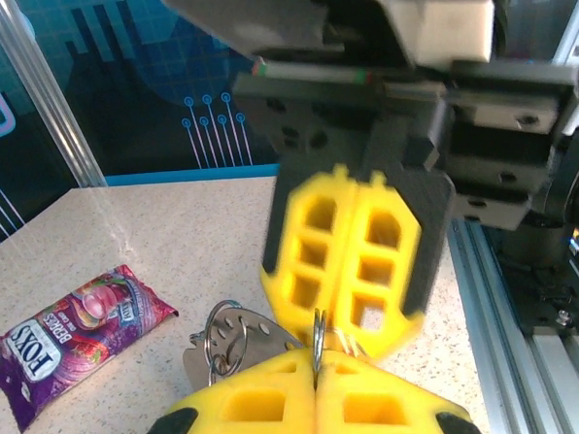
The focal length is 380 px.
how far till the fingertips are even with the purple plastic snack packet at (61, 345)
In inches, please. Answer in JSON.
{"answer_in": 8.2}

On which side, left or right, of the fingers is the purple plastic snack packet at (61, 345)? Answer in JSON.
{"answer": "left"}

